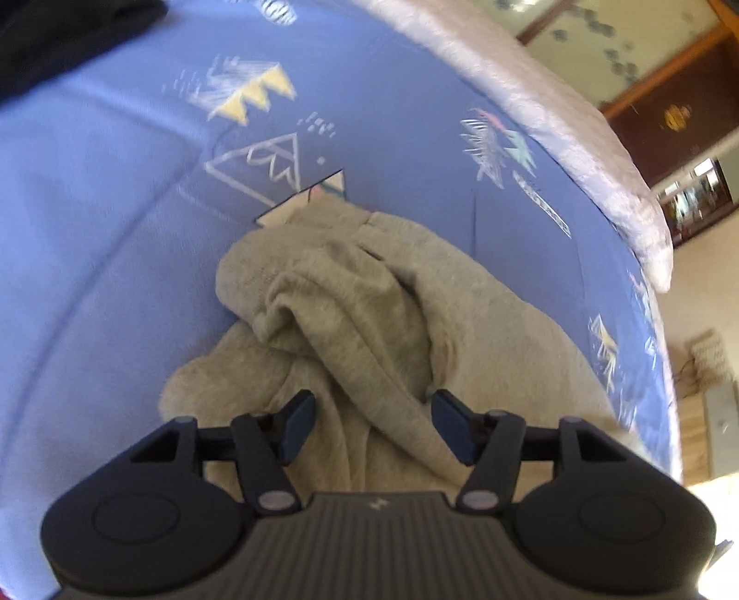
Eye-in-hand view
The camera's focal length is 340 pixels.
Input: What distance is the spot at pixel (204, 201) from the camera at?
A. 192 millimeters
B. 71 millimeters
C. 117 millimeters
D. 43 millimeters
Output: A
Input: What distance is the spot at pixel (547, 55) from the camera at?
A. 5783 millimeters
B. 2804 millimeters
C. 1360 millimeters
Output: C
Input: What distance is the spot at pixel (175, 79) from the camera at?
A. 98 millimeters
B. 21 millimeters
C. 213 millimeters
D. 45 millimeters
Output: C
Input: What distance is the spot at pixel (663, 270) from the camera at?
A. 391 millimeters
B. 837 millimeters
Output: B
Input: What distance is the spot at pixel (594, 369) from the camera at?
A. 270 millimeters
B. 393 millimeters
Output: B
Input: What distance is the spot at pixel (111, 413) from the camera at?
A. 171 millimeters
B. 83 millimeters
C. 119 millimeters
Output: C
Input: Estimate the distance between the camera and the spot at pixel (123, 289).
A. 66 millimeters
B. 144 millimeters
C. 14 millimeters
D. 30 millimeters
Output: B
